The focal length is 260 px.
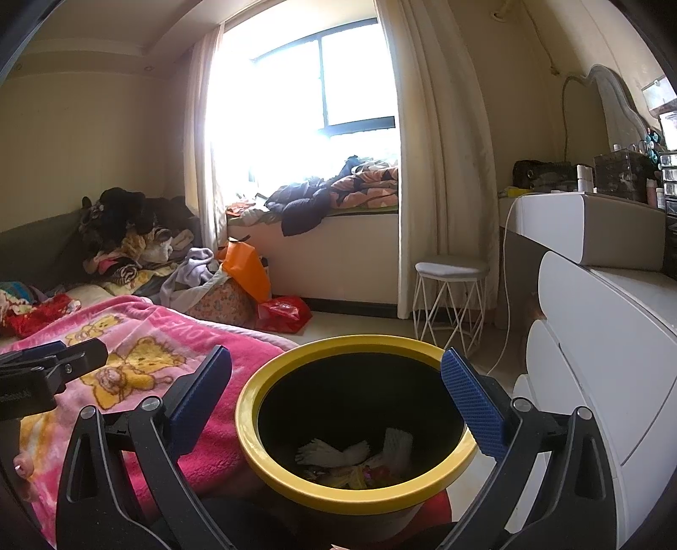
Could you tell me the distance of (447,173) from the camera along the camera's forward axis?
115.9 centimetres

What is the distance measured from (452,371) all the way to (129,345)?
0.57 metres

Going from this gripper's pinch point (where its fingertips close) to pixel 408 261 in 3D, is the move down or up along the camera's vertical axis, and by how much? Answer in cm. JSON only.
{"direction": "up", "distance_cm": 11.6}

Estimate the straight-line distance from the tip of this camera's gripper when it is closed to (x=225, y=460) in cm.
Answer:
22.1

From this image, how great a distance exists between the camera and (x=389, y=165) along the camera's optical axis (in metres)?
1.45

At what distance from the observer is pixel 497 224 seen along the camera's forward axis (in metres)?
1.13

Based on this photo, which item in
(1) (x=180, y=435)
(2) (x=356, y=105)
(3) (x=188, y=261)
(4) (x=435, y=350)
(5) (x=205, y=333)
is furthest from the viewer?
(2) (x=356, y=105)

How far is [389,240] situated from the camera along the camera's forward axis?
147.8 centimetres

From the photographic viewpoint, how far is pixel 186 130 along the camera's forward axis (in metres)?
1.64

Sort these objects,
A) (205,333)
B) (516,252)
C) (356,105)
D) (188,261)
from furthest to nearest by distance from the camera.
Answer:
(356,105) → (188,261) → (516,252) → (205,333)

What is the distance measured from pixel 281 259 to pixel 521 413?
181.6 cm

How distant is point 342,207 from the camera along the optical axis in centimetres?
152.6

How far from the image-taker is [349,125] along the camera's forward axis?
2035 millimetres

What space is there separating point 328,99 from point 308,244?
1513 mm

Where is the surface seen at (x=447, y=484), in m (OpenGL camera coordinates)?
(0.088, -0.165, -0.144)

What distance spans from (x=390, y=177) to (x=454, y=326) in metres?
0.92

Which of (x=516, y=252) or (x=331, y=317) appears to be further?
(x=331, y=317)

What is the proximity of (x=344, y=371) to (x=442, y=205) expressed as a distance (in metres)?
1.12

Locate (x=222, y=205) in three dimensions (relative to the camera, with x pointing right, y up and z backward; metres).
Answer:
(-0.924, 0.584, -1.898)

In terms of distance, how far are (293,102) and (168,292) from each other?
210.1cm

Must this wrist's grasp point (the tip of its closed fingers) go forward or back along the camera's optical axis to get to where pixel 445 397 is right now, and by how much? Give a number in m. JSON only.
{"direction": "forward", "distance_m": 0.155}

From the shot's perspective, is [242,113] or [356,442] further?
[242,113]

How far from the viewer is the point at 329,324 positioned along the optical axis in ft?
5.33

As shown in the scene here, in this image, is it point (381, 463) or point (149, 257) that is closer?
point (381, 463)

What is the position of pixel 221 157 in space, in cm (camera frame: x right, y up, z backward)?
(-94.8, 98.8, -182.3)

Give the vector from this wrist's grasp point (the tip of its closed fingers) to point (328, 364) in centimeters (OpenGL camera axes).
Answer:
(-1.4, -9.0, -23.6)

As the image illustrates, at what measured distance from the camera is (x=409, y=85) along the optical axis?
3.362ft
